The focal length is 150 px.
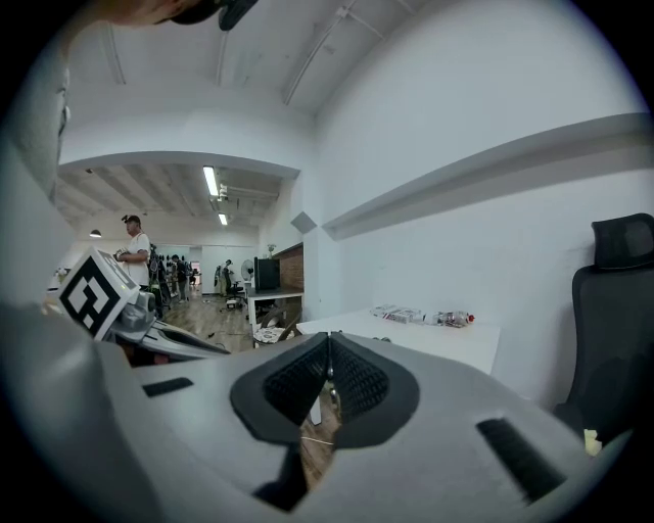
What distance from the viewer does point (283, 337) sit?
1.25 m

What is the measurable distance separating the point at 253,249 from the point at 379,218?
5.48m

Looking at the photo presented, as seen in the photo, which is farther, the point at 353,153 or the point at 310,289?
the point at 310,289

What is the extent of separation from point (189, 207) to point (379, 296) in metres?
7.01

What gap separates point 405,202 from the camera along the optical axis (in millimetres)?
893

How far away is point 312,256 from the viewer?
64.54 inches

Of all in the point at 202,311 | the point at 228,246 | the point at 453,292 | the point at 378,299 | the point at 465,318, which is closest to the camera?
the point at 465,318

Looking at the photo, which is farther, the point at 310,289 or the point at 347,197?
the point at 310,289

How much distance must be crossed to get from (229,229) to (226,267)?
57.21 inches

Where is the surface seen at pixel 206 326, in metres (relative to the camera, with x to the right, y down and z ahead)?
(-2.381, 1.355, 2.423)

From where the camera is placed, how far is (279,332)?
1489 mm

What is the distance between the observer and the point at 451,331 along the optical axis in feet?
1.73

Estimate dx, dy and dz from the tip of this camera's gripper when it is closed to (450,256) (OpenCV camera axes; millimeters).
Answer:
(633, -57, 559)

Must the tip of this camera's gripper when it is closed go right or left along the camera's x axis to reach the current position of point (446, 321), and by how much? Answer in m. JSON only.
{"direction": "right", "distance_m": 0.561}

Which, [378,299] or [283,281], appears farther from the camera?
[283,281]

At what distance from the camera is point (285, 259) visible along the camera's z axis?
132.07 inches

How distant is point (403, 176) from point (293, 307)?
5.117 feet

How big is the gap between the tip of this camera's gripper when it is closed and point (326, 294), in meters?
1.41

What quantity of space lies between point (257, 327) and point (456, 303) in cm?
203.8

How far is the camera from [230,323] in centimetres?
274.1

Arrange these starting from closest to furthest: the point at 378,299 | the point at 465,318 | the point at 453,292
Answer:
the point at 465,318 < the point at 453,292 < the point at 378,299

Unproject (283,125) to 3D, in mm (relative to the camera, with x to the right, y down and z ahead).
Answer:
(-543, -1632, 1504)

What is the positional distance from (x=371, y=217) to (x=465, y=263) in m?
0.73

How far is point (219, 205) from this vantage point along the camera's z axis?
13.141ft

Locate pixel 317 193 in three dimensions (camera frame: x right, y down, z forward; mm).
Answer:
(-111, -683, 1560)

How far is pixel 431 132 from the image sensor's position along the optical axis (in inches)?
21.56

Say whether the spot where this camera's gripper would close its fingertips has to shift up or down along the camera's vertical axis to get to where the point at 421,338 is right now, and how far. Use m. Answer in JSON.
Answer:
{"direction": "down", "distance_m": 0.274}
